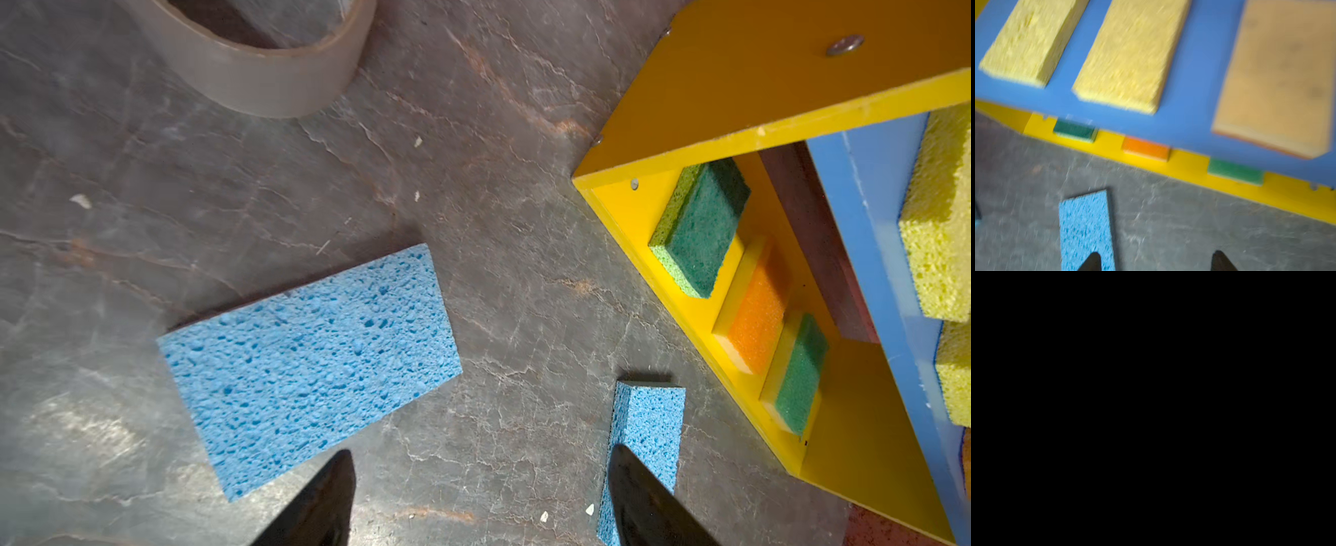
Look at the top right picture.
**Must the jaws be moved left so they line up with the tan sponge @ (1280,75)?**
no

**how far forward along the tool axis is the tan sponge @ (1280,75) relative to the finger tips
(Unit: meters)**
0.079

